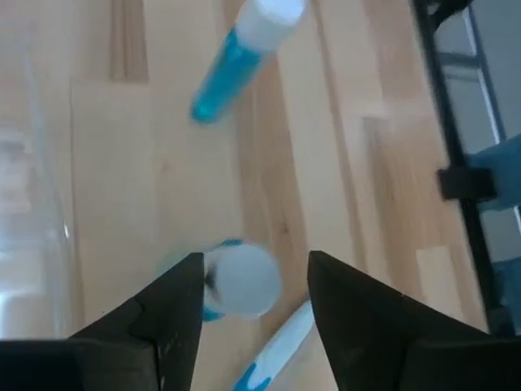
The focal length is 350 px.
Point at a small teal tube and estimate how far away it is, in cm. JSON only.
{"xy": [239, 61], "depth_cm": 15.5}
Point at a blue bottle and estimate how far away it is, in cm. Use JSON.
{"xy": [267, 20], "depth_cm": 13.3}
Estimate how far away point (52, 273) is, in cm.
16.8
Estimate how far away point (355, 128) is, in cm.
25.0
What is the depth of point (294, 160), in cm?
22.7
